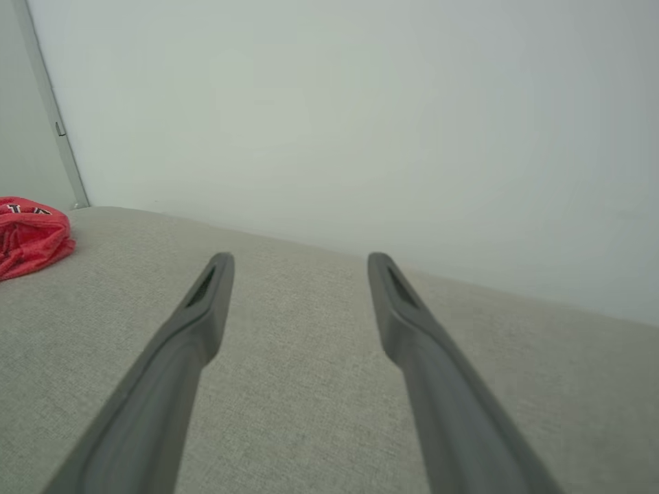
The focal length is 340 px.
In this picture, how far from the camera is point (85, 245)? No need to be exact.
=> 45 centimetres
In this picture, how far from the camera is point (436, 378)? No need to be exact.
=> 7 centimetres
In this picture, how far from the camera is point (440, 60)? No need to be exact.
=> 49 centimetres
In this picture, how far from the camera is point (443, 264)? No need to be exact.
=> 62 centimetres
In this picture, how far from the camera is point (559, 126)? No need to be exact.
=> 48 centimetres
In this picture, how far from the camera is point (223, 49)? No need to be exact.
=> 58 centimetres
